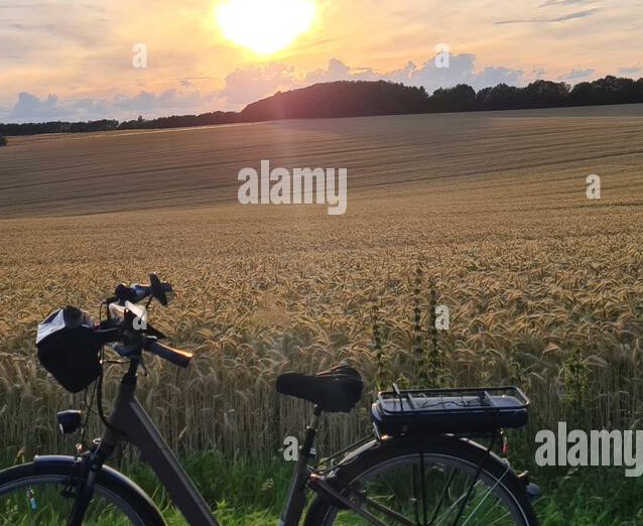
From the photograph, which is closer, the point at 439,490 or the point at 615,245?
the point at 439,490

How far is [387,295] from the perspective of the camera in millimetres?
10764

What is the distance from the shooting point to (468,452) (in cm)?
434

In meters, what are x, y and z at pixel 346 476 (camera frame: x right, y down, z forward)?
(0.12, 1.06, 4.34)

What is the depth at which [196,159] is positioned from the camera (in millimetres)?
65178

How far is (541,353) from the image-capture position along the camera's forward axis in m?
8.22

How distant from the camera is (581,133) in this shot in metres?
65.9

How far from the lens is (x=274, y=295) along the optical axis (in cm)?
1125

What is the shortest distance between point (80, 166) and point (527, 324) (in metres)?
61.3

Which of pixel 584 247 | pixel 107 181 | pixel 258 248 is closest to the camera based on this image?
pixel 584 247

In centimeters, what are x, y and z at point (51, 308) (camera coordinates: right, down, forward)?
(-344, 58, 1093)

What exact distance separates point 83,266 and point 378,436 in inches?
674

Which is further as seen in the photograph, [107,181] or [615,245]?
[107,181]

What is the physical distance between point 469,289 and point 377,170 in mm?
46911

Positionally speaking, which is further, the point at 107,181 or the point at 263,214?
the point at 107,181

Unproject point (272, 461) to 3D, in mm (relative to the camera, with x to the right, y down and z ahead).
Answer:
(-413, 1657, 7290)

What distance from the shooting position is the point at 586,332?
27.4 ft

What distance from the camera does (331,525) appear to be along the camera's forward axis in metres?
4.35

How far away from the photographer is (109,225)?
127 ft

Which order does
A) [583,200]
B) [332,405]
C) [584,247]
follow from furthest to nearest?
[583,200]
[584,247]
[332,405]

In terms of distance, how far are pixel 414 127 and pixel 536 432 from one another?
7161 centimetres

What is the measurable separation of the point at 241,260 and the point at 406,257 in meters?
3.93

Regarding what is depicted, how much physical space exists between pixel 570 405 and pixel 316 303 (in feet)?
12.8
